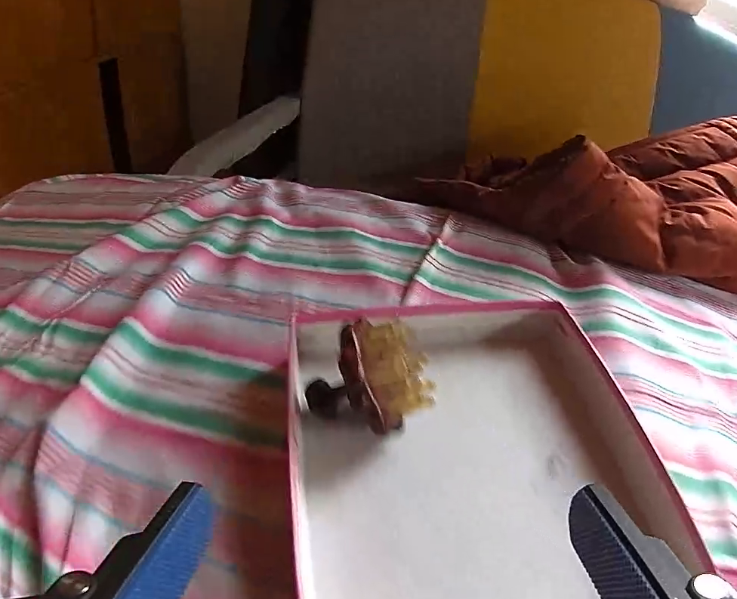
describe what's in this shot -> A gripper's two jaws are over a shallow white box with pink edges on a striped cloth, with a brown and yellow object in the box and a rust-colored puffy item behind it.
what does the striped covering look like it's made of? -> It looks like woven fabric.
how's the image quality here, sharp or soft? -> Soft, with some blur
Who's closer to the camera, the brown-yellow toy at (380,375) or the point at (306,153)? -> brown-yellow toy at (380,375)
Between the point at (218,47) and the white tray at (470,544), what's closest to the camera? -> white tray at (470,544)
